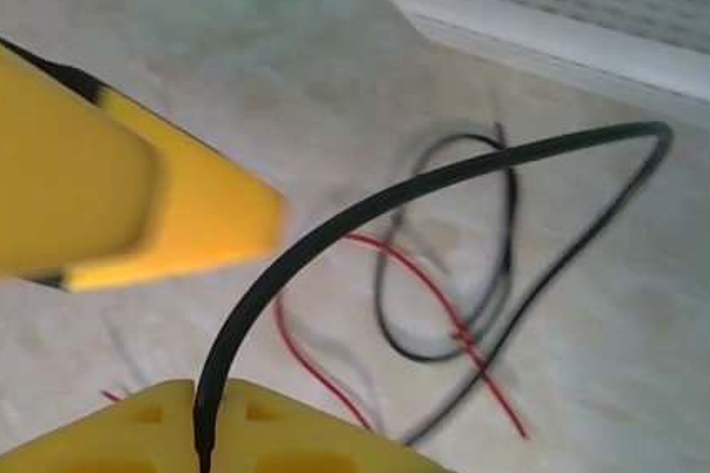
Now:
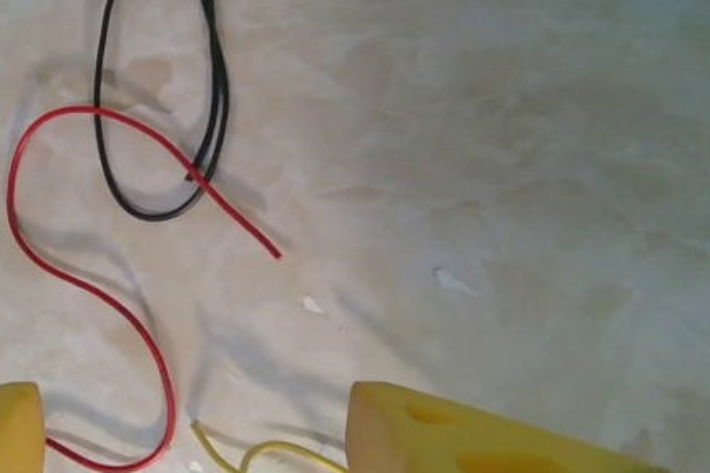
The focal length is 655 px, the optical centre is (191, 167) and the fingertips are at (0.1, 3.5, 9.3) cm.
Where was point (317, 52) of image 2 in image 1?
[604, 276]
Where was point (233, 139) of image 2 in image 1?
[505, 319]
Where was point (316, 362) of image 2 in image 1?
out of view
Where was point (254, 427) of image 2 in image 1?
out of view
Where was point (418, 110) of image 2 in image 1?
[691, 364]
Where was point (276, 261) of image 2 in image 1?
[519, 440]
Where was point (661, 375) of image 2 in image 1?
out of view
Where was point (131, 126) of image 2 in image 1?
[413, 273]
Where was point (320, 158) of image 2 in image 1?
[583, 368]
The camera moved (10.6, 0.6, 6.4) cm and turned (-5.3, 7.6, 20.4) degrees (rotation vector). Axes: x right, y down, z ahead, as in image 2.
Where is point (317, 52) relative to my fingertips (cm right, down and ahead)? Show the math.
Match in image 1: (604, 276)
Lens distortion: small
Corrected for the turn = (604, 276) rotated by (5.3, -7.6, -20.4) degrees = (493, 85)
Disparity in x = 493 - 317 = 176 px
Pixels from centre = 493 - 191 = 302 px
Depth = (focal length * move right - pixels from centre * move ahead) / disparity = (655 * 10.6 - 302 * 6.4) / 176 = (6943 - 1932.8) / 176 = 5010.2 / 176 = 28.5 cm
Right of the camera = (x - centre x) * depth / focal length = (317 - 191) * 28.5 / 655 = 5.5 cm
Down from the camera = (y - centre y) * depth / focal length = (52 - 167) * 28.5 / 655 = -5.0 cm
Offset = (right, down, depth) - fingertips = (5.5, -5.0, 28.5) - (0.1, 3.5, 9.3) = (5.4, -8.5, 19.2) cm
If I closed now, would that point be between the fingertips? no
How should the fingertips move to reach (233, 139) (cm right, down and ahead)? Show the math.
Match in image 1: (505, 319)
Lens distortion: small
Corrected for the turn = (505, 319) rotated by (5.3, -7.6, -20.4) degrees = (423, 155)
Disparity in x = 423 - 233 = 190 px
Pixels from centre = 423 - 191 = 232 px
Depth = (focal length * move right - pixels from centre * move ahead) / disparity = (655 * 10.6 - 232 * 6.4) / 190 = (6943 - 1484.8) / 190 = 5458.2 / 190 = 28.7 cm
Right of the camera = (x - centre x) * depth / focal length = (233 - 191) * 28.7 / 655 = 1.8 cm
Down from the camera = (y - centre y) * depth / focal length = (139 - 167) * 28.7 / 655 = -1.2 cm
Offset = (right, down, depth) - fingertips = (1.8, -1.2, 28.7) - (0.1, 3.5, 9.3) = (1.7, -4.7, 19.4) cm
If I closed now, would that point be between the fingertips? no
